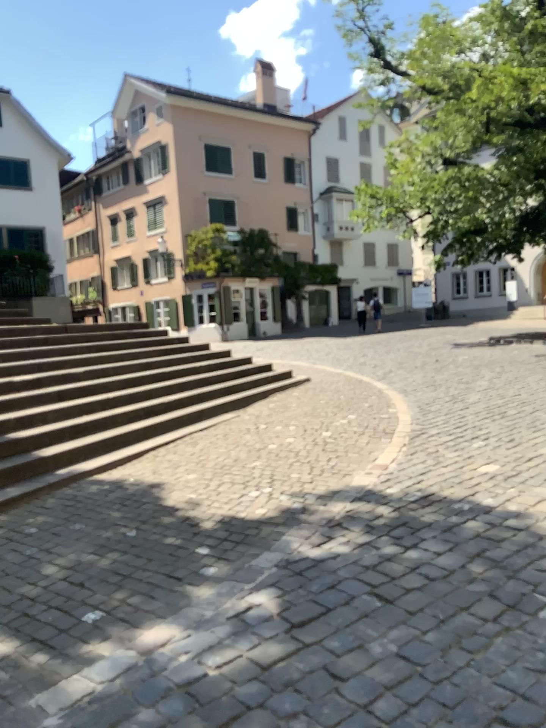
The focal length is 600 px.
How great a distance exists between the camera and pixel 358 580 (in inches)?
127

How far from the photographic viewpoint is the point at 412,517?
160 inches

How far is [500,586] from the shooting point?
120 inches

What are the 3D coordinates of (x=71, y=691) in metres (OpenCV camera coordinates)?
(-0.82, 1.32, 2.42)

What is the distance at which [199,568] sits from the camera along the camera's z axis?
11.5 feet

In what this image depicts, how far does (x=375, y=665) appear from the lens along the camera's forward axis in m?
2.45

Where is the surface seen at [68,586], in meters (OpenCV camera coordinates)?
(-1.14, 1.24, 3.34)

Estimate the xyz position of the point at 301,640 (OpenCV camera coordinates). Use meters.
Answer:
(0.12, 1.23, 2.67)

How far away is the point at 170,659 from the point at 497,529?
2207 mm

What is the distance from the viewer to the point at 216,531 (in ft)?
13.2

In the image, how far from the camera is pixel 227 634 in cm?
277

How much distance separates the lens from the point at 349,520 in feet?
13.4

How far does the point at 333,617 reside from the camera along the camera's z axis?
2.85 m

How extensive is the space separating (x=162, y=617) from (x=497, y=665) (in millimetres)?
1553
